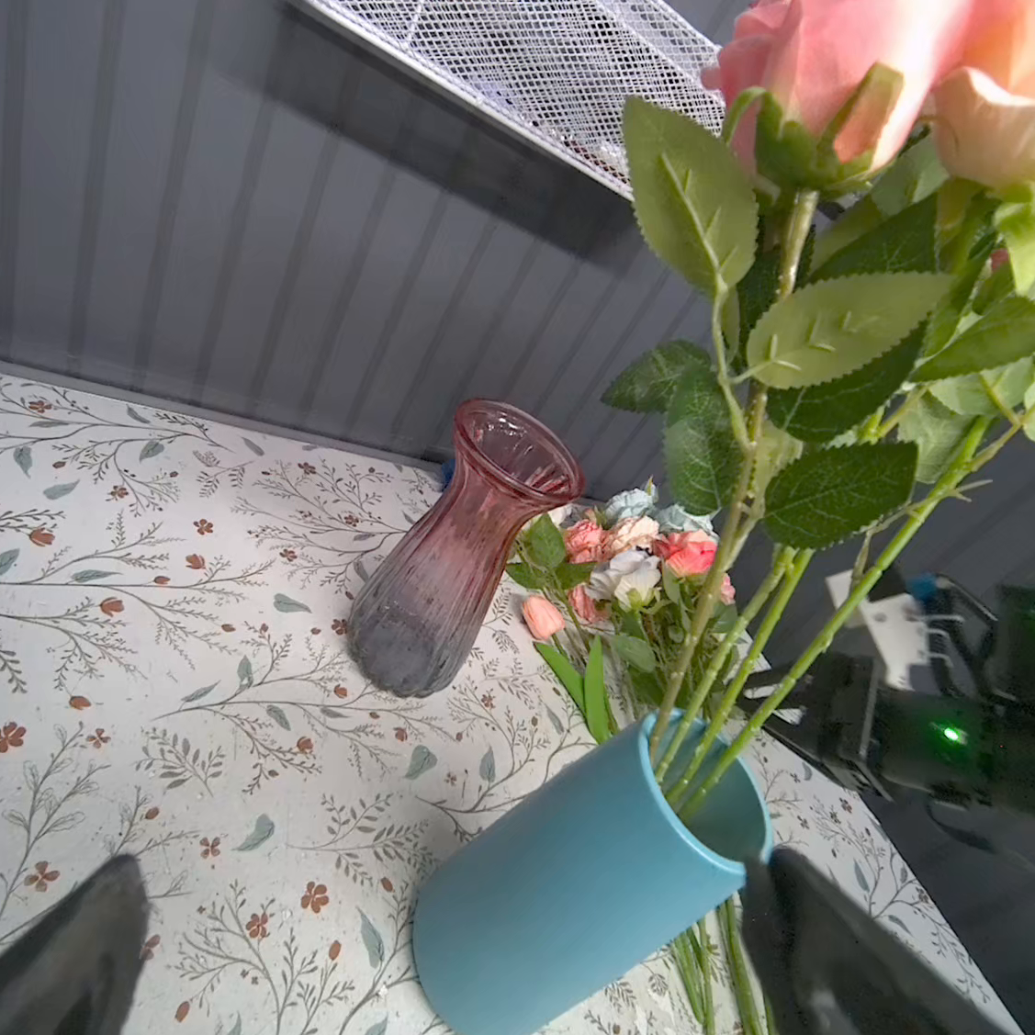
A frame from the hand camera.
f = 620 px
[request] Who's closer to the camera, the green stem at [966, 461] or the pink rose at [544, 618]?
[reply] the green stem
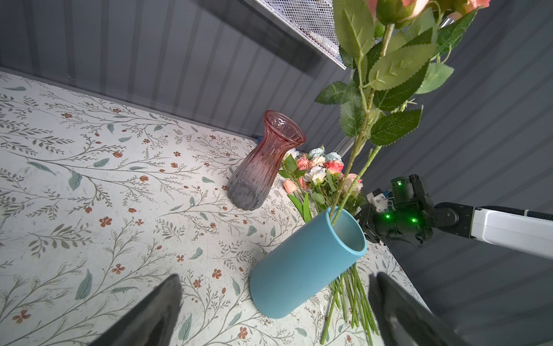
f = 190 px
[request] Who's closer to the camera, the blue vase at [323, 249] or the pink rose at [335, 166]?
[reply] the blue vase
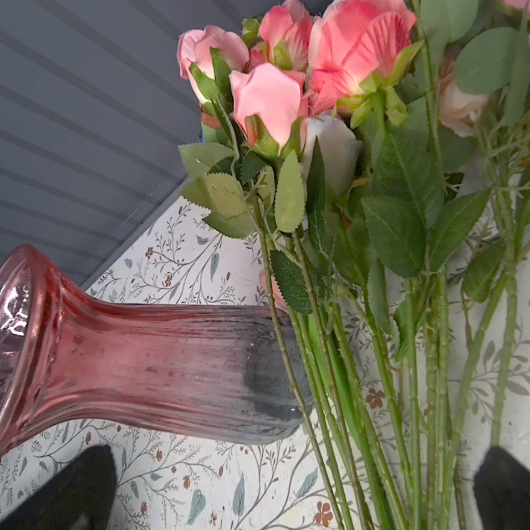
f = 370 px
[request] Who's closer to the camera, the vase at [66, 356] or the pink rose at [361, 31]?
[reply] the vase
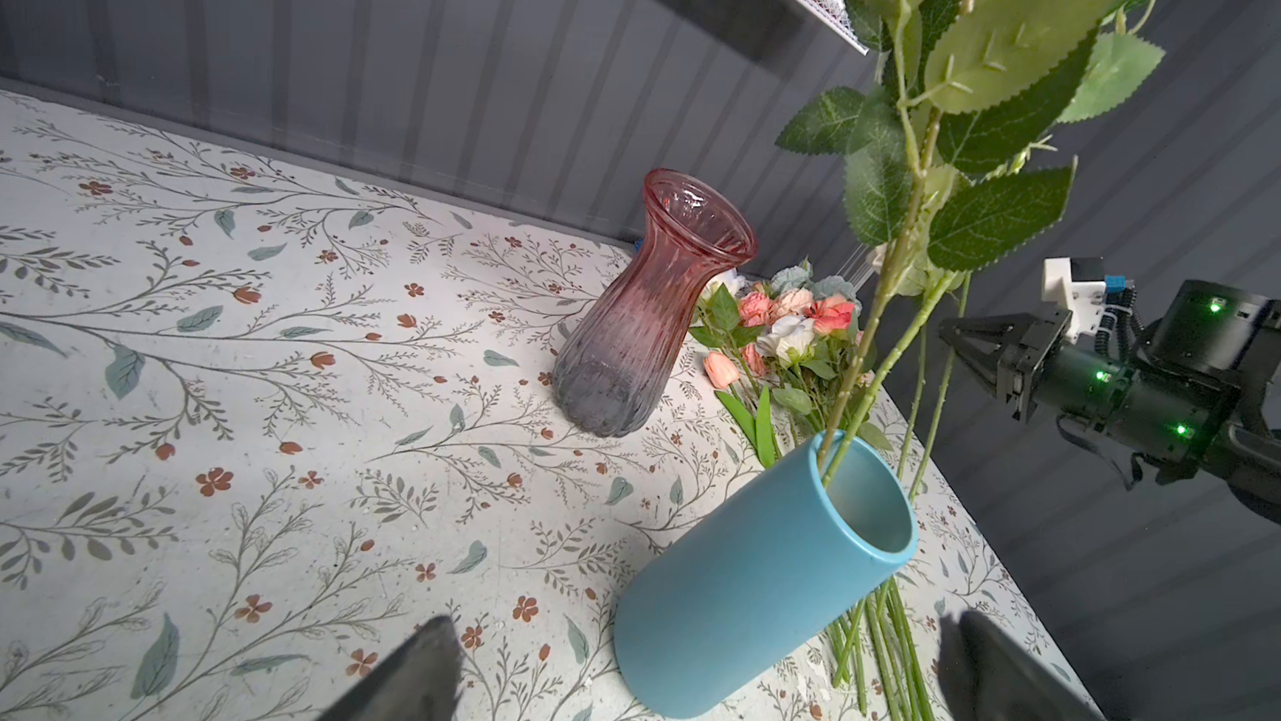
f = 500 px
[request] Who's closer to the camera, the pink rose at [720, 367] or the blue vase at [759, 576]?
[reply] the blue vase
